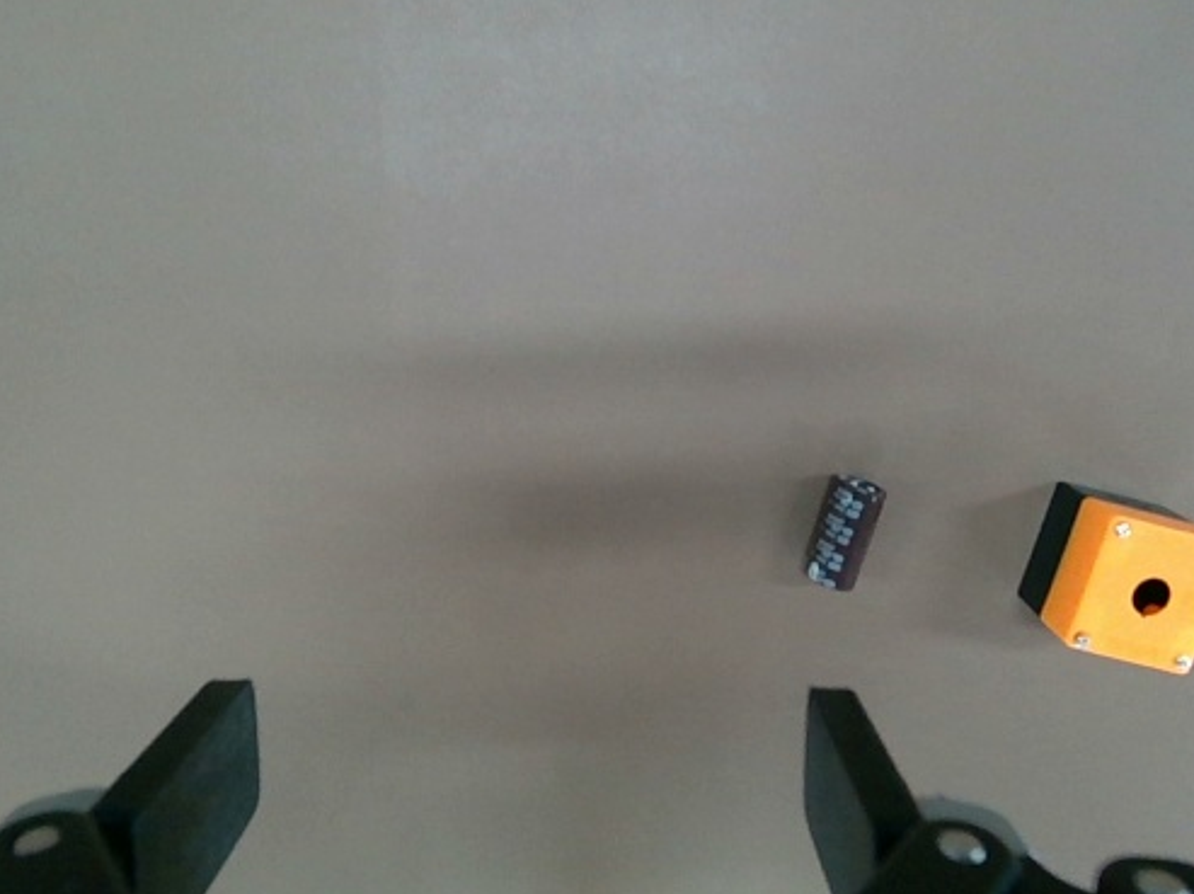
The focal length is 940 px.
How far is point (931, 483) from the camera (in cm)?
55.3
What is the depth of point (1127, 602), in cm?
50.1
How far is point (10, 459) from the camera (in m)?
0.553
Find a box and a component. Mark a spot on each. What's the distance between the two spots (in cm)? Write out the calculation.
Box: at (1129, 582), depth ≈ 49.9 cm
Component: at (848, 531), depth ≈ 52.9 cm
Difference in the image plane ≈ 14.6 cm
Depth difference = 52.9 − 49.9 = 3.0 cm
Distance = √(difference in the image plane² + depth difference²) = √(14.6² + 3.0²) = 14.9 cm
